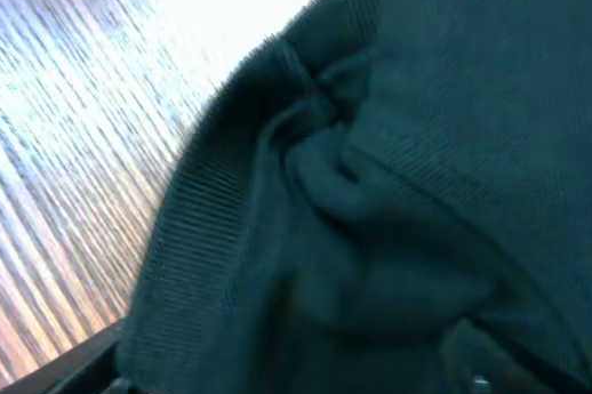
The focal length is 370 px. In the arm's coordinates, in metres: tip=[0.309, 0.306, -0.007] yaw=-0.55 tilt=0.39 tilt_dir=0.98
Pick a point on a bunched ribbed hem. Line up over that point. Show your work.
Bunched ribbed hem: pixel (322, 183)
Going straight down, the gripper lands at: (306, 322)
Gap right in the image ≈ 0.004 m
Gap up in the image ≈ 0.037 m
Image right, in the arm's axes = (cos(yaw), sin(yaw)) = (cos(-0.55), sin(-0.55)) = (0.853, -0.523)
Image up, in the arm's axes = (-sin(yaw), cos(yaw)) = (0.523, 0.853)
Move = gap right × image right + gap up × image up = 0.004 × (0.853, -0.523) + 0.037 × (0.523, 0.853) = (0.023, 0.029) m
Goal = tip + move = (0.309, 0.306) + (0.023, 0.029) = (0.332, 0.335) m
Distance to move = √(0.023² + 0.029²) = 0.037 m
Lined up to begin with (within 0.02 m)? 0.037 ≥ 0.02, so no
